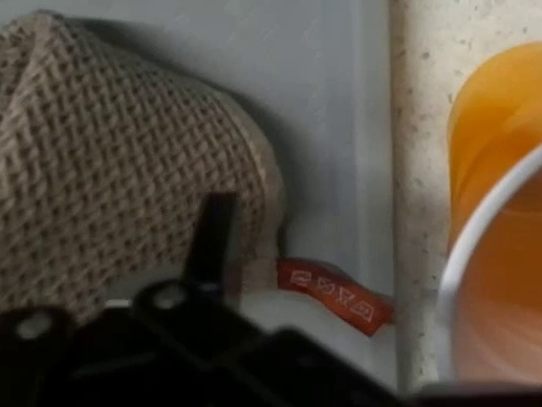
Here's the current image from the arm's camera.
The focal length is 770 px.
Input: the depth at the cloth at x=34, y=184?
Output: 18.6 centimetres
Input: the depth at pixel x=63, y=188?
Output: 19.2 centimetres
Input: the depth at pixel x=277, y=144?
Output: 24.9 centimetres
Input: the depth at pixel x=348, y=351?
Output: 27.8 centimetres
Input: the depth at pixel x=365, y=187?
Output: 23.9 centimetres
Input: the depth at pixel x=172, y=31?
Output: 23.7 centimetres
